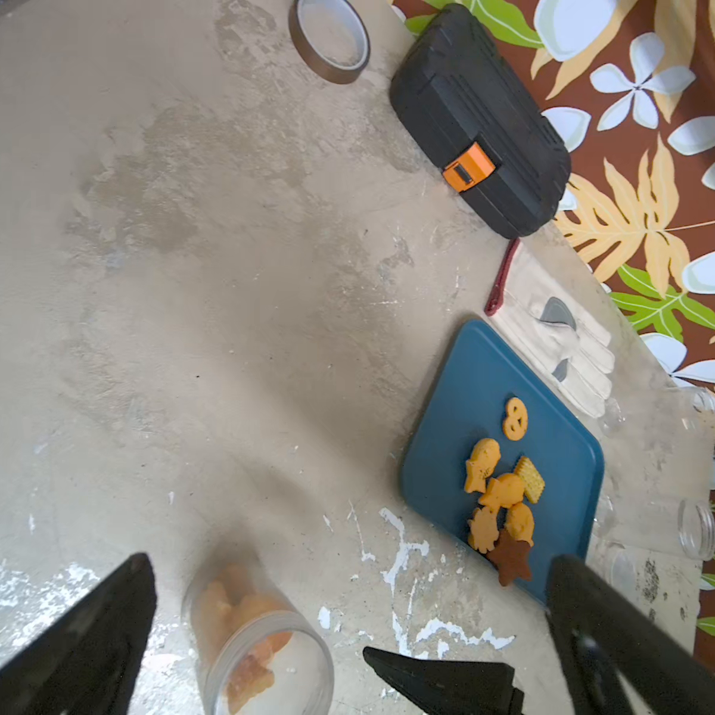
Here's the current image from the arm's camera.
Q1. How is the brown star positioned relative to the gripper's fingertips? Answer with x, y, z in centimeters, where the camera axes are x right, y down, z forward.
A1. (16.5, 15.2, 32.9)

